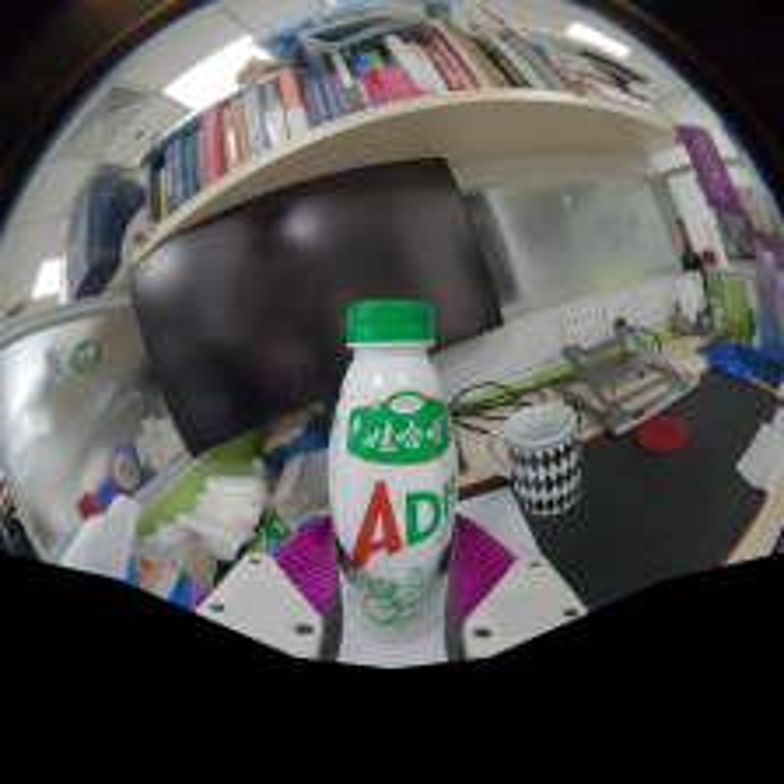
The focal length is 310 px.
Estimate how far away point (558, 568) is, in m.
0.202
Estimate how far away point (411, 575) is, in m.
0.105
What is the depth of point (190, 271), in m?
0.338
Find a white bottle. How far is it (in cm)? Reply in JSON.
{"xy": [393, 491], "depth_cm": 9.8}
